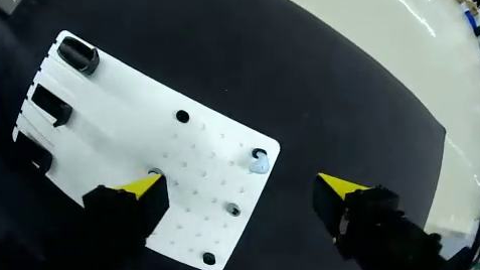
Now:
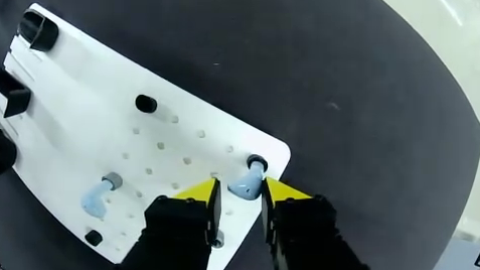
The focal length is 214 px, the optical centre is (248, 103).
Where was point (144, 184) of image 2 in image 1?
[180, 175]
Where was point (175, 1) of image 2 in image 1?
[196, 43]
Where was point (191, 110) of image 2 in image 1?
[214, 120]
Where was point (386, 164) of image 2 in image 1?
[351, 156]
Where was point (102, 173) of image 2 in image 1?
[146, 169]
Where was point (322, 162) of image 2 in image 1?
[302, 154]
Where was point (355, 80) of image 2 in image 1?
[322, 97]
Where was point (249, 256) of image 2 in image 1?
[256, 227]
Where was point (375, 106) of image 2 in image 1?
[338, 114]
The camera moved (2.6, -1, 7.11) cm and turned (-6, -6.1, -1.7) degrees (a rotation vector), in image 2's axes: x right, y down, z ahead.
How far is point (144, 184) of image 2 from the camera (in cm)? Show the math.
Same point in image 1: (180, 175)
Lens distortion: too large to triangulate
Depth ≈ 12.6 cm
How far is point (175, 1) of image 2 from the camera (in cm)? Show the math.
Same point in image 1: (196, 43)
Lens distortion: too large to triangulate
Depth ≈ 14.5 cm
